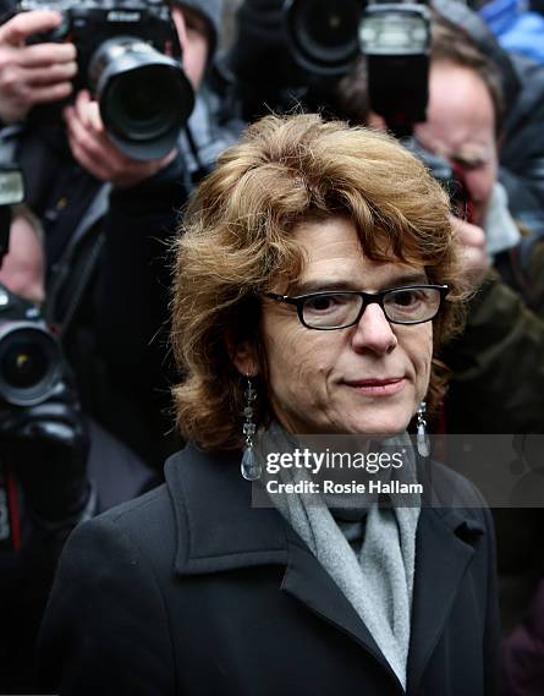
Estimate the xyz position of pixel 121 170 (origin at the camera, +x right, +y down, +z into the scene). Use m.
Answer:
(-0.27, -0.32, 2.19)

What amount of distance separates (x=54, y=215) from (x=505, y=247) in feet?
3.15

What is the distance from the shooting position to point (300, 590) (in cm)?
156

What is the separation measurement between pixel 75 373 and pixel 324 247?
3.49 ft

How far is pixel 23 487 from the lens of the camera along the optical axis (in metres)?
2.27

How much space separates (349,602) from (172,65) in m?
1.02

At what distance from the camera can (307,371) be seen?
5.22 feet

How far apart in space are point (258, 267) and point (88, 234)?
100 centimetres

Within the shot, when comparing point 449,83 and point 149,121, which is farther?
point 449,83

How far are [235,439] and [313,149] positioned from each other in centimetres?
42

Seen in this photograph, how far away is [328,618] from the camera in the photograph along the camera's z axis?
60.7 inches

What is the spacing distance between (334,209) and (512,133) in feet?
5.65

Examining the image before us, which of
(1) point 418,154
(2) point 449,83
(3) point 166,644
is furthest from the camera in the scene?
(2) point 449,83

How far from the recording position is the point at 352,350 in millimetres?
1572

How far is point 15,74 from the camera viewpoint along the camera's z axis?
226 centimetres

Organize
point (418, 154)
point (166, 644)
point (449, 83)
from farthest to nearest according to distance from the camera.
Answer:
point (449, 83) → point (418, 154) → point (166, 644)

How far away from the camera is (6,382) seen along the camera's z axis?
6.91ft

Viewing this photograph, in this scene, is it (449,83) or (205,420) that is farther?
(449,83)

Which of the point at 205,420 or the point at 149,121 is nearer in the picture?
the point at 205,420

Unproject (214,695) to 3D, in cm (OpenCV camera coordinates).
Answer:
(-7, 44, 154)

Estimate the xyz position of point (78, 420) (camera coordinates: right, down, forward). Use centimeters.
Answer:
(-35, 13, 222)

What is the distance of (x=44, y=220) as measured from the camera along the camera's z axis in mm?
2613

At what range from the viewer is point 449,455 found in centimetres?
220
